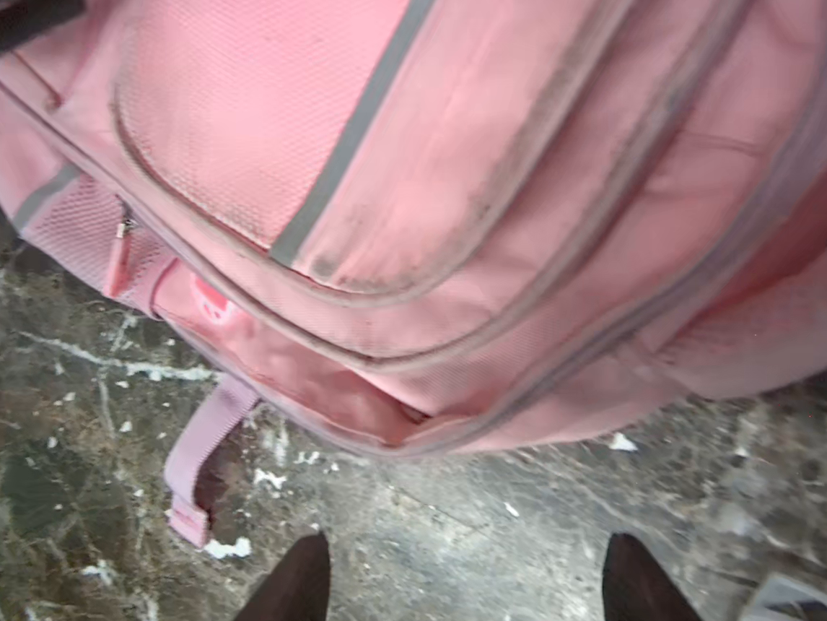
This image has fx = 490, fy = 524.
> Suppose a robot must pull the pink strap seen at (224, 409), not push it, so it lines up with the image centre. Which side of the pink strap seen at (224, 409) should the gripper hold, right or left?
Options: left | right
right
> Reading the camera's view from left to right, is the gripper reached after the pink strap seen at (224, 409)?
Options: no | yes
yes
